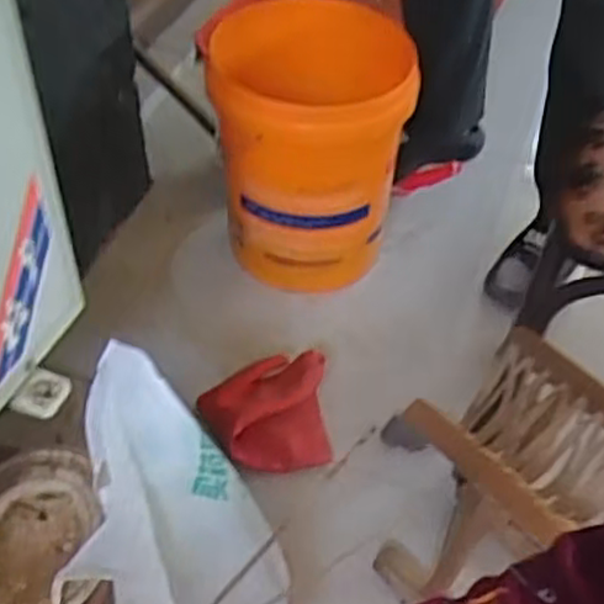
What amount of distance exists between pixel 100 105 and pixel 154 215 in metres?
0.239

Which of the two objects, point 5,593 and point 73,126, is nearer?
point 5,593

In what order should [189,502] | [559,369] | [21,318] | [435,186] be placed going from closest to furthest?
1. [21,318]
2. [189,502]
3. [559,369]
4. [435,186]

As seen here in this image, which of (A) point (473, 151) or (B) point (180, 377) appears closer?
(B) point (180, 377)

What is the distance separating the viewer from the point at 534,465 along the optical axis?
0.917 metres

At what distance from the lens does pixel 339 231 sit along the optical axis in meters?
1.428

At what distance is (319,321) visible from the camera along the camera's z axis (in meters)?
1.452

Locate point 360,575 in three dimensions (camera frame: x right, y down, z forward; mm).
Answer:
(82, 381, 1173)

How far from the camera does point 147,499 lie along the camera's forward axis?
816 millimetres

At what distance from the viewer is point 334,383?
1.438m

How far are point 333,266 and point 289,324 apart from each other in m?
0.135

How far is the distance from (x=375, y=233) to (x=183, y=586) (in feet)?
2.652

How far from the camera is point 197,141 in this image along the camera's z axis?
1706mm

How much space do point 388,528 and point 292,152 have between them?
0.557 meters

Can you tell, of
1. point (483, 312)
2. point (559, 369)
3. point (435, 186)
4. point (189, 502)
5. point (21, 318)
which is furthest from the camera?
point (435, 186)

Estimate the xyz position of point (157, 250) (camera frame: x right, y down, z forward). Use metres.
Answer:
(-0.263, -0.090, 1.619)

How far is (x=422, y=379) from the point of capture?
1430mm

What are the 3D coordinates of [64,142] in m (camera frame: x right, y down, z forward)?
(-0.385, -0.256, 1.469)

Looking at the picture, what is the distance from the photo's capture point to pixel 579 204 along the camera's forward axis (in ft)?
3.023

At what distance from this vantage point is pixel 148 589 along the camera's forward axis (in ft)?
2.633

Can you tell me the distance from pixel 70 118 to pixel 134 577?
884 mm

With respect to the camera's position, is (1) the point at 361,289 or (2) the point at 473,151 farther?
(2) the point at 473,151

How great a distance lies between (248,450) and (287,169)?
41.6cm
